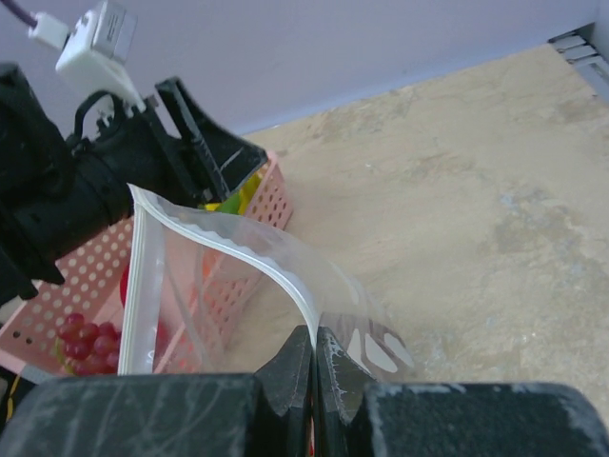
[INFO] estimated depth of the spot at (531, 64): 21.6 inches
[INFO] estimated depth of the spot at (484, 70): 22.5 inches
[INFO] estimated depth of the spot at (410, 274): 16.2 inches
